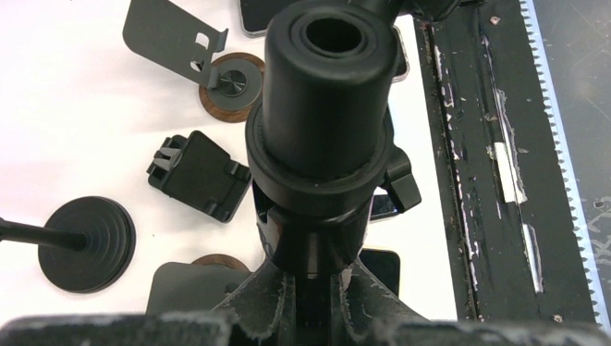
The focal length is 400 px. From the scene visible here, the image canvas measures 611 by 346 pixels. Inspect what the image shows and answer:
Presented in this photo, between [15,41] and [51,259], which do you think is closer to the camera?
[51,259]

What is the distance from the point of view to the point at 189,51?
0.424m

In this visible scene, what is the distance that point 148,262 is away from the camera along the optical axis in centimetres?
46.1

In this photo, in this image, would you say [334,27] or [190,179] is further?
[190,179]

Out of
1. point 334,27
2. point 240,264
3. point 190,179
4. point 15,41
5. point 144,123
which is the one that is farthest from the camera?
point 15,41

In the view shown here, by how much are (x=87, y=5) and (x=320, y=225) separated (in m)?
0.625

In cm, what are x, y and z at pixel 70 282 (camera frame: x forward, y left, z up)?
(45.0, 26.3, -12.3)

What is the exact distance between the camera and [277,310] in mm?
77

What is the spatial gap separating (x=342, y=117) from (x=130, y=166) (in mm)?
483

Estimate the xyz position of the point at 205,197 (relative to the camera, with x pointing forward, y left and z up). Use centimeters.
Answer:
(42.9, 10.6, -2.6)

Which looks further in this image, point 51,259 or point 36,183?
point 36,183

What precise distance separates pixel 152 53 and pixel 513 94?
0.396 metres

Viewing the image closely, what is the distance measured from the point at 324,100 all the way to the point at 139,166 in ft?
1.567

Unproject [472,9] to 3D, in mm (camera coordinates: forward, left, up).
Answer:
(496, -209, 203)

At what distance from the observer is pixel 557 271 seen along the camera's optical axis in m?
0.401

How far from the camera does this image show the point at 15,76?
1.817ft

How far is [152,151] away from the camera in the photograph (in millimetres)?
498

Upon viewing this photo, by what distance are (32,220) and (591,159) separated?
2.149 ft

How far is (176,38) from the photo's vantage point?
41.4 centimetres

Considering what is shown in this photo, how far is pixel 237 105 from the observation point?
1.616ft

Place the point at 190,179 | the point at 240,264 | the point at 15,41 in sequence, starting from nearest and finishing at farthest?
1. the point at 190,179
2. the point at 240,264
3. the point at 15,41

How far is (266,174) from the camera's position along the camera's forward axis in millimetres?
77

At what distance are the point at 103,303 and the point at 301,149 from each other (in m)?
0.470
